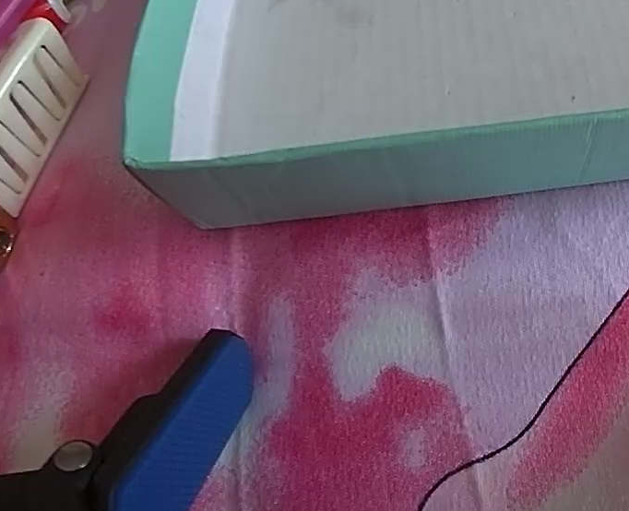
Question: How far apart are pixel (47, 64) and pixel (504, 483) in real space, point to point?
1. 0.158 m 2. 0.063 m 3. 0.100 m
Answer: 1. 0.158 m

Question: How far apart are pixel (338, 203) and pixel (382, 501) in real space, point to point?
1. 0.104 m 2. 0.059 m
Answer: 2. 0.059 m

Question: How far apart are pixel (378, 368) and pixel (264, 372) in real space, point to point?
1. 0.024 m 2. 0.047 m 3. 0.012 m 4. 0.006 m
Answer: 1. 0.024 m

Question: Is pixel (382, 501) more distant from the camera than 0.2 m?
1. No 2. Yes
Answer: 1. No

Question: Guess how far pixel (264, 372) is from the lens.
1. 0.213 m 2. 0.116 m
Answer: 2. 0.116 m

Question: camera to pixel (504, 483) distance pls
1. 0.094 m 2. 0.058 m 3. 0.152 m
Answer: 1. 0.094 m

